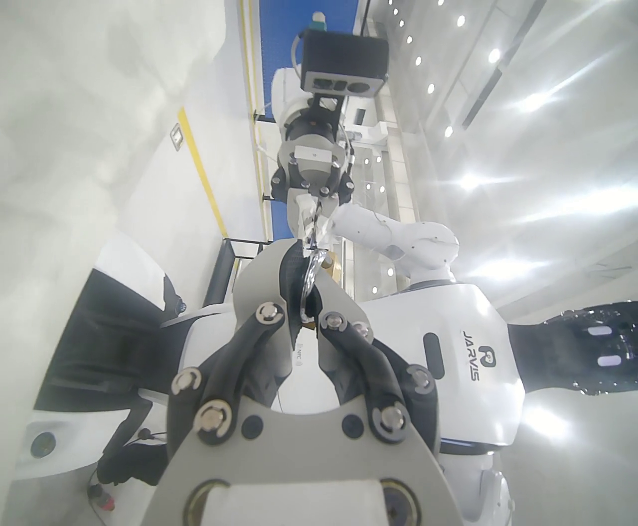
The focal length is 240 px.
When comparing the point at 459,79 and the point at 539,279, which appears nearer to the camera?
the point at 539,279

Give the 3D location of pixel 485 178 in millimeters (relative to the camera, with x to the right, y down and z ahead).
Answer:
(3209, -1533, 4239)

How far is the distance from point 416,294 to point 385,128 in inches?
242.97

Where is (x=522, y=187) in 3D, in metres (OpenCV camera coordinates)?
(3.446, -1.214, 3.696)

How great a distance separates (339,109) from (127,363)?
77.8 centimetres

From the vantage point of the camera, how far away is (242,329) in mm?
85

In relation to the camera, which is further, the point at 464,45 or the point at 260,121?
the point at 464,45

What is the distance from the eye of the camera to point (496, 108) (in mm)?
3745

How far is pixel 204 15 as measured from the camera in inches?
12.74

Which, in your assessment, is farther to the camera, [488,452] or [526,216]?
[526,216]

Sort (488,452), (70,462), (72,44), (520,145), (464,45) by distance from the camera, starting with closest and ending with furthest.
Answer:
(72,44) < (488,452) < (70,462) < (520,145) < (464,45)

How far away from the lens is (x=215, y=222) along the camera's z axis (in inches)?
85.52

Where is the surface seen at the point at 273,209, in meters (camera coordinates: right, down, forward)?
(-0.661, -0.956, 4.319)

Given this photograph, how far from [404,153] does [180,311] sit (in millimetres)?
6226

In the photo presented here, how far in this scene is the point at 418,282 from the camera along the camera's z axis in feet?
1.71

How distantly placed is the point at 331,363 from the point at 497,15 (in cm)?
576.3

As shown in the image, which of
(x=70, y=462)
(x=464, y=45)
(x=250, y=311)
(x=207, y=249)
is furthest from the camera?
(x=464, y=45)

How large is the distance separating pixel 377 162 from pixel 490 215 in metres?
3.01

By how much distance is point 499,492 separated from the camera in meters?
0.33

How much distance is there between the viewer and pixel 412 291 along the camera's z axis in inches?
18.55

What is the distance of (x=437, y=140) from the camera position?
16.370 ft

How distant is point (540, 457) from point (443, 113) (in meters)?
5.69

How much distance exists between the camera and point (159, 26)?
23.3cm
